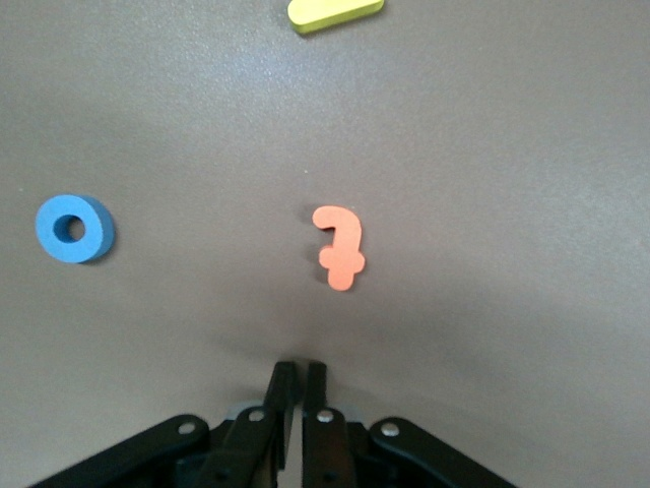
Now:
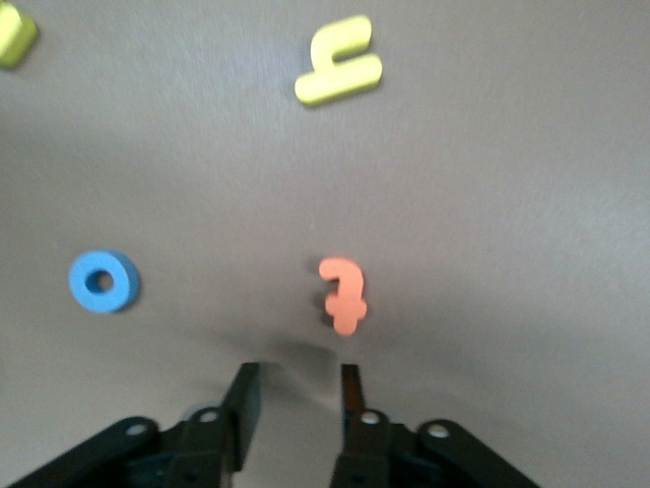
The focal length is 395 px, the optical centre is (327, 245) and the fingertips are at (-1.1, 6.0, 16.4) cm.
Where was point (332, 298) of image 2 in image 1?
[327, 249]
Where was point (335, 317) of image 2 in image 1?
[330, 270]
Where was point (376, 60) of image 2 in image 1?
out of view
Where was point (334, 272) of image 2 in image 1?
[329, 221]
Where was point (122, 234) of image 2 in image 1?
[96, 177]
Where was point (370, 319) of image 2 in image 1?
[367, 274]
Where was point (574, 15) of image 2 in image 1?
out of view
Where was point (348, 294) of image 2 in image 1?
[345, 244]
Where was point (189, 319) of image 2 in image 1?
[170, 273]
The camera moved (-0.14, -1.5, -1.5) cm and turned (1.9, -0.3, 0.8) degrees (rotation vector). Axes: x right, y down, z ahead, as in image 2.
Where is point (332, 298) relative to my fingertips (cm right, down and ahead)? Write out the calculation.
In image 1: (327, 249)
Lens distortion: small
Without the rotation = (327, 249) rotated by (-1.9, 0.3, -0.8) degrees = (329, 262)
Shift in y = 262 - 298 = -36 px
Pixels from centre = 262 - 245 = 17 px
Depth = (focal length * move down - pixels from centre * move ahead) / shift = (395 * (-1.5) - 17 * (-1.5)) / (-36) = (-592.5 - (-25.5)) / (-36) = -567 / (-36) = 15.8 cm
Right of the camera = (x - centre x) * depth / focal length = (332 - 327) * 15.8 / 395 = 0.2 cm
Down from the camera = (y - centre y) * depth / focal length = (298 - 245) * 15.8 / 395 = 2.1 cm
From the fingertips = (right, down, depth) - fingertips = (0.2, 2.1, 15.8) - (-1.1, 6.0, 16.4) = (1.3, -3.9, -0.6) cm
Would the fingertips close on that exact spot? no
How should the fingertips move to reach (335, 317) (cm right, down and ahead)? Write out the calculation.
In image 1: (330, 270)
Lens distortion: small
Without the rotation = (330, 270) rotated by (-1.9, 0.3, -0.8) degrees = (333, 283)
Shift in y = 283 - 317 = -34 px
Pixels from centre = 283 - 245 = 38 px
Depth = (focal length * move down - pixels from centre * move ahead) / shift = (395 * (-1.5) - 38 * (-1.5)) / (-34) = (-592.5 - (-57)) / (-34) = -535.5 / (-34) = 15.8 cm
Right of the camera = (x - centre x) * depth / focal length = (335 - 327) * 15.8 / 395 = 0.3 cm
Down from the camera = (y - centre y) * depth / focal length = (317 - 245) * 15.8 / 395 = 2.9 cm
From the fingertips = (right, down, depth) - fingertips = (0.3, 2.9, 15.8) - (-1.1, 6.0, 16.4) = (1.4, -3.1, -0.6) cm
Would the fingertips close on that exact spot? no
